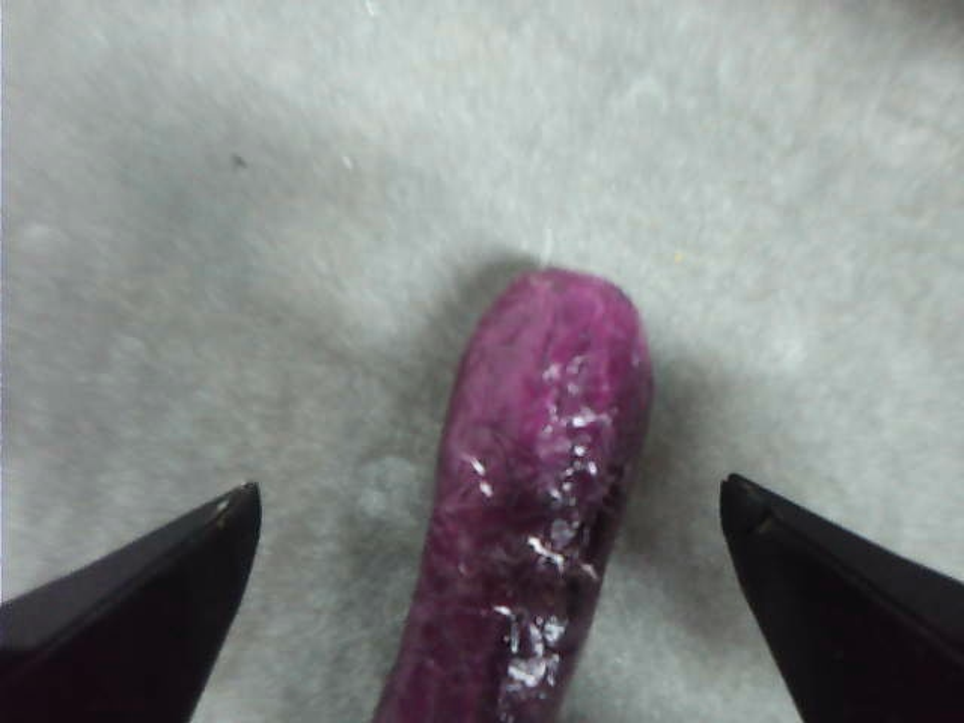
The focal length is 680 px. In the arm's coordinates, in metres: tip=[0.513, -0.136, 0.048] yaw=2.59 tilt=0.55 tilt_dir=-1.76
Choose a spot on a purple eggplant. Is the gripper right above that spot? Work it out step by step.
Purple eggplant: pixel (544, 433)
Spot straight below the gripper: (493, 500)
Error right in the picture ≈ 0.011 m
Error up in the picture ≈ 0.013 m
Picture right, in the arm's axes = (cos(yaw), sin(yaw)) = (cos(2.59), sin(2.59)) = (-0.852, 0.524)
Picture up, in the arm's axes = (-sin(yaw), cos(yaw)) = (-0.524, -0.852)
Move = error right · picture right + error up · picture up = 0.011 · (-0.852, 0.524) + 0.013 · (-0.524, -0.852) = (-0.016, -0.005) m
New position = tip + move = (0.513, -0.136) + (-0.016, -0.005) = (0.497, -0.141) m
Length of the move = √((-0.016)² + (-0.005)²) = 0.017 m
Lined up (within 0.02 m)? 0.017 < 0.02, so yes
